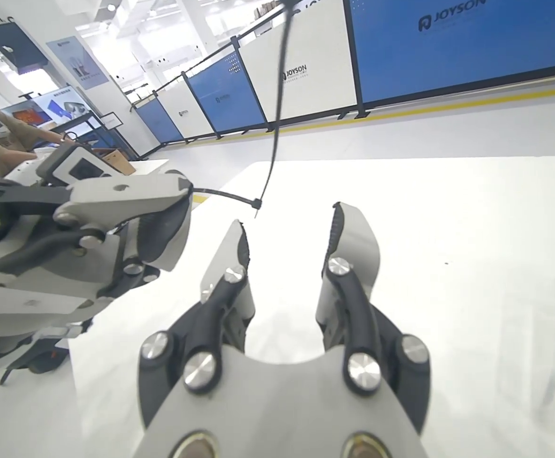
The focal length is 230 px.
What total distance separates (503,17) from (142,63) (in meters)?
5.62

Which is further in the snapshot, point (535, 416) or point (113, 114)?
point (113, 114)

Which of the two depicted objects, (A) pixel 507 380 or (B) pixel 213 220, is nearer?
(A) pixel 507 380

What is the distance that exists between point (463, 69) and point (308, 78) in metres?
1.39

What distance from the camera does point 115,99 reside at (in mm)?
4343

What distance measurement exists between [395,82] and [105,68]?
5245 mm

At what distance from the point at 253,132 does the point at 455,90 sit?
2.40m

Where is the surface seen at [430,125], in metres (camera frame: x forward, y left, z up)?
(1.564, -1.202, 0.811)

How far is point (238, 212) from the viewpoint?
1.584ft

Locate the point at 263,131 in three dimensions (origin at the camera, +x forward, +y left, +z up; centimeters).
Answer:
(302.1, 16.1, 139.6)

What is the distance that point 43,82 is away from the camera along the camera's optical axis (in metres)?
3.98

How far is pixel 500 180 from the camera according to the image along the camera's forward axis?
271 mm

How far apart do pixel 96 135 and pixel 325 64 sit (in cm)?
430.7

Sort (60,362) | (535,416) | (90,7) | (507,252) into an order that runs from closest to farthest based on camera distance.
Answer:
(535,416) < (507,252) < (60,362) < (90,7)

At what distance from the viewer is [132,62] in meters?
4.50

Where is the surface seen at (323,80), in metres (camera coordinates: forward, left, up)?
(2.217, -0.517, 1.596)

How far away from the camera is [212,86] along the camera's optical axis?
121.71 inches

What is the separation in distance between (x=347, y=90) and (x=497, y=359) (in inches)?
102.15

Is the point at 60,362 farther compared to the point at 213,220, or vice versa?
the point at 60,362

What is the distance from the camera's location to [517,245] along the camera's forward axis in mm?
210

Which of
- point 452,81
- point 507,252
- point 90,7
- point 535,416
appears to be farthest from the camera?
point 90,7

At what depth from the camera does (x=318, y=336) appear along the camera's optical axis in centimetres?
22.8

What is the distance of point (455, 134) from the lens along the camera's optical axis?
1377mm
